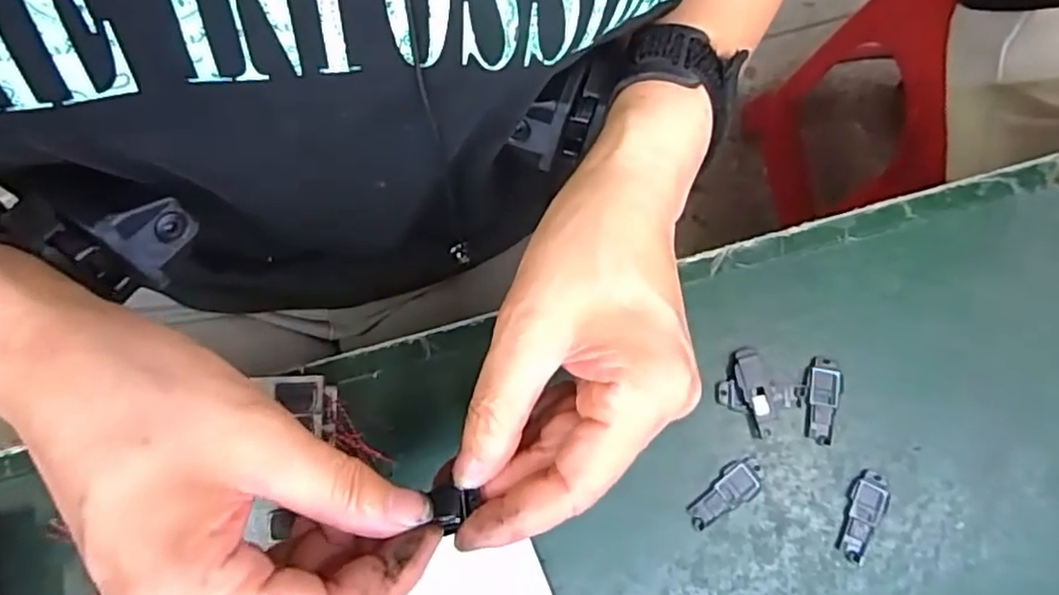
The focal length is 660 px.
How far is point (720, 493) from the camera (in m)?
0.30
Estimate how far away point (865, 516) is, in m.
0.30
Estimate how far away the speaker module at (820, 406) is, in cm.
31.0
